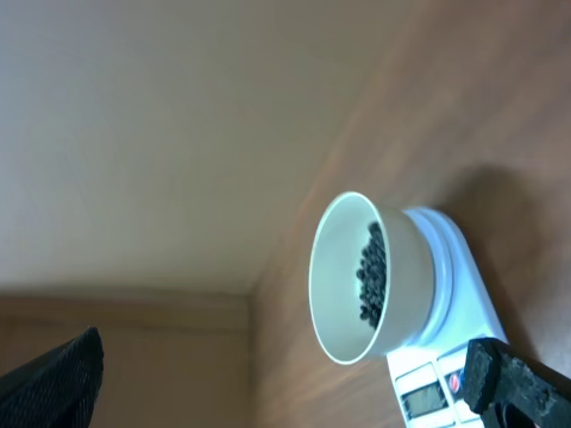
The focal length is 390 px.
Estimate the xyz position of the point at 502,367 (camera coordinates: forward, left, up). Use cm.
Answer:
(8.3, -4.7, -3.3)

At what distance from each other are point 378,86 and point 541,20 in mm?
265

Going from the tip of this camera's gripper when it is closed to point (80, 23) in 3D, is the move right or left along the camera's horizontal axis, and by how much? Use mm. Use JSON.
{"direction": "left", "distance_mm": 260}

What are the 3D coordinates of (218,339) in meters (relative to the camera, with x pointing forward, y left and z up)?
(1.081, 0.188, -0.351)

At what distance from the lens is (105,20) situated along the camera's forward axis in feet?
1.59

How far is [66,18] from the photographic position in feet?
1.57

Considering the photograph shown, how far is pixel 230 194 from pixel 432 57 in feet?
1.51

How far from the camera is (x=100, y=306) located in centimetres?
105.2

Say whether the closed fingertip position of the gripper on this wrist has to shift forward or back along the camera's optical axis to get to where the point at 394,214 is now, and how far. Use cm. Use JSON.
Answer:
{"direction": "forward", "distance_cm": 25.4}

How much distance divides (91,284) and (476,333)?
3.301 feet

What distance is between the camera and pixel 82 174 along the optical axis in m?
0.70

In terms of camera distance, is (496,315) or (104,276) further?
(104,276)

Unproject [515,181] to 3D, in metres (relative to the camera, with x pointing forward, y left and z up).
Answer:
(0.324, -0.196, 0.028)

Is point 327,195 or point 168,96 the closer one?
point 168,96

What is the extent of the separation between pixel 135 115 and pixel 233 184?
8.93 inches

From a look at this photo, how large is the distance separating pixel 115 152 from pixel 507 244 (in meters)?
0.60

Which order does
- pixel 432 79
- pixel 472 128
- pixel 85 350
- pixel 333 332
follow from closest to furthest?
pixel 85 350 < pixel 472 128 < pixel 333 332 < pixel 432 79

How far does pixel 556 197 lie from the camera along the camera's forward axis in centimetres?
28.8

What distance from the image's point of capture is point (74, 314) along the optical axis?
102.8 cm

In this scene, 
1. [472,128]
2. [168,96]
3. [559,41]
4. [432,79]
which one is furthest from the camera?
[168,96]

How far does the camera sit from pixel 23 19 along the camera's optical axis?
47.7 cm

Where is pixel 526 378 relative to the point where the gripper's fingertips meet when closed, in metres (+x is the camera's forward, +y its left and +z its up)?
(-0.020, -0.046, 0.002)

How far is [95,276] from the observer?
3.322 feet

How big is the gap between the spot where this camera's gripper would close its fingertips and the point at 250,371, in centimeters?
104.0

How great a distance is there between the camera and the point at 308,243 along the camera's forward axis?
0.76 meters

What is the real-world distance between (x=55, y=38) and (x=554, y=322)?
24.58 inches

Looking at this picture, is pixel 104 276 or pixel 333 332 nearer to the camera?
pixel 333 332
